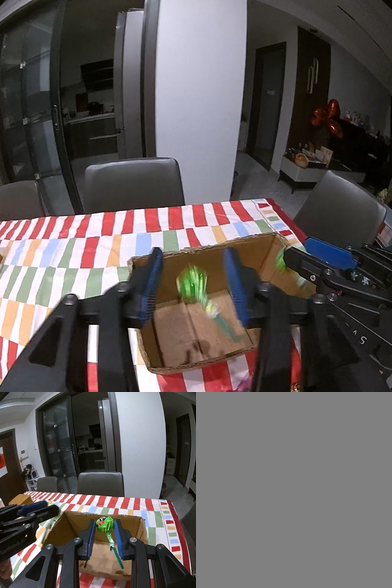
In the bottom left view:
What distance is the open cardboard box located at column 142, row 529 from the camera at? 0.196 m
Now find how far the point at column 55, row 554 is from the open cardboard box located at column 142, row 529. 0.202 m
Quick one: how much further out is the point at column 129, row 492 than the point at column 101, row 573? 1.242 m
How far does the camera sit from the point at column 69, row 458? 1.571 m
Along the viewing direction, how far away is the point at column 127, row 484? 1.314 m
